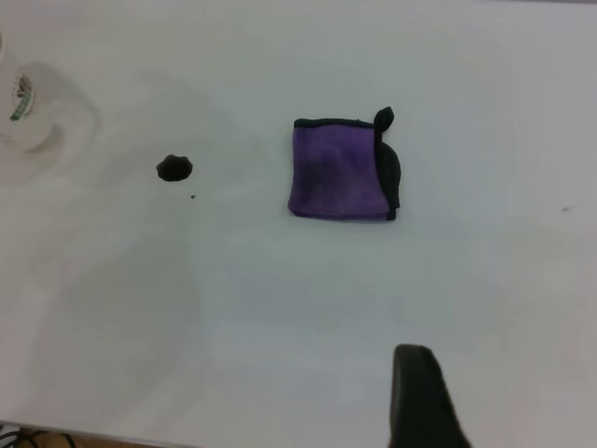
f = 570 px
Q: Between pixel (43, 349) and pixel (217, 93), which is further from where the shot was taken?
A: Pixel (217, 93)
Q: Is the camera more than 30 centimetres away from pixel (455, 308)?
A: Yes
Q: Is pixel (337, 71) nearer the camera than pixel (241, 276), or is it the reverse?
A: Pixel (241, 276)
